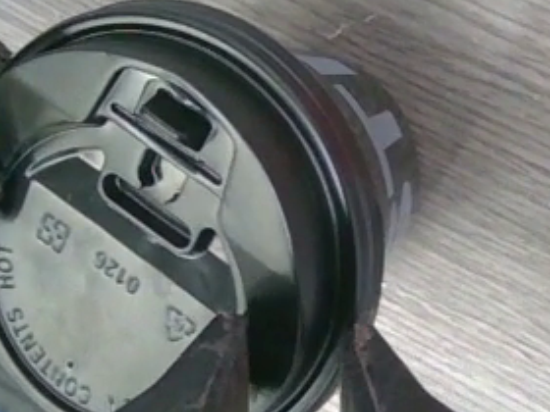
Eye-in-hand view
**How distant is the surface at (509, 2) from the surface at (156, 326) in centimetres? Roughly is fine. Tell me briefly.**
About 13 centimetres, straight-line.

**How far from the camera would you say the surface at (509, 2) is in centimetres? Roughly is fine. Tell me briefly.**
22 centimetres.

**Which one is closer to the lens, the surface at (156, 326) or the surface at (492, 97), in this image? Tell me briefly.**
the surface at (156, 326)

**Given the surface at (63, 316) and the surface at (207, 106), return the one farther from the camera. Answer in a sentence.**
The surface at (63, 316) is further away.

**Estimate the camera's range to the surface at (358, 291). (in centimetres) Roughly is fine. Tell me briefly.**
Maybe 15 centimetres.

